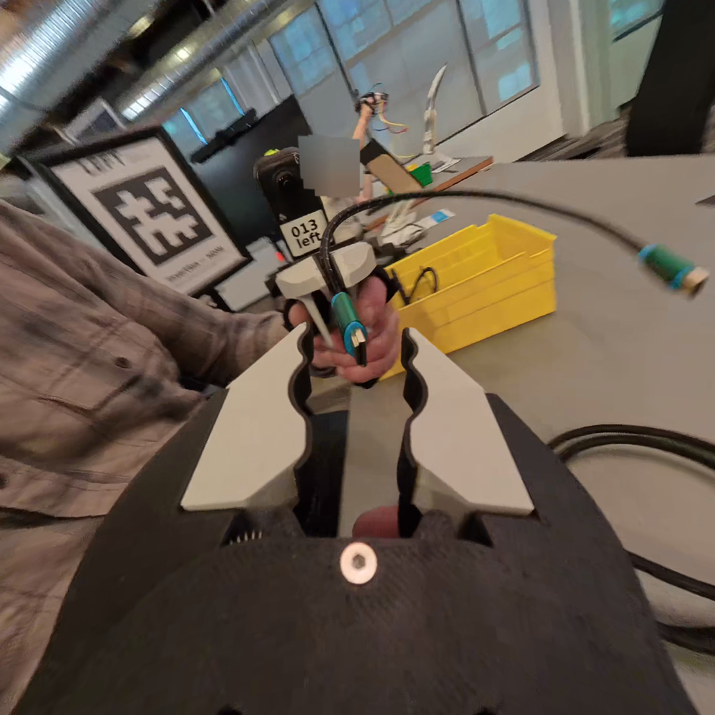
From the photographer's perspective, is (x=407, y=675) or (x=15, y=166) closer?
(x=407, y=675)

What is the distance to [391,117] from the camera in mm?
4193

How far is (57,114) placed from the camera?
135.61 inches

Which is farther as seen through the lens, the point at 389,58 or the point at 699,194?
the point at 389,58

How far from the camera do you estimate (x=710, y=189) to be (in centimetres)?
45.9

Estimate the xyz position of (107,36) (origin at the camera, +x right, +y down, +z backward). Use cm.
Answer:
(-204.0, -262.1, -245.1)

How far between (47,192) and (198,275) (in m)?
4.797

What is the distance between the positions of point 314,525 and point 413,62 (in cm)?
540.8

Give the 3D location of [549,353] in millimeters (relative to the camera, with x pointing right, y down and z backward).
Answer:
(224, -5, -351)

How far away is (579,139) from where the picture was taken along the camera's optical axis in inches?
152.31

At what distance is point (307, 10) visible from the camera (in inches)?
144.33

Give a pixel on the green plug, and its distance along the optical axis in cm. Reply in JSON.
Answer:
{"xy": [348, 325], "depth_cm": 12.6}

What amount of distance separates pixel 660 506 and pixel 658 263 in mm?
172

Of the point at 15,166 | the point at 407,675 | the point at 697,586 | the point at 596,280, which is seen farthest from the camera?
the point at 15,166

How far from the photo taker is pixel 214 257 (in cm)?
68.6

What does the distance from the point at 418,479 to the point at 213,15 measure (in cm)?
520.3

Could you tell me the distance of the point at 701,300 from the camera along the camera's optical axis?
310 millimetres

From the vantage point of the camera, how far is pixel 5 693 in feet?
0.540
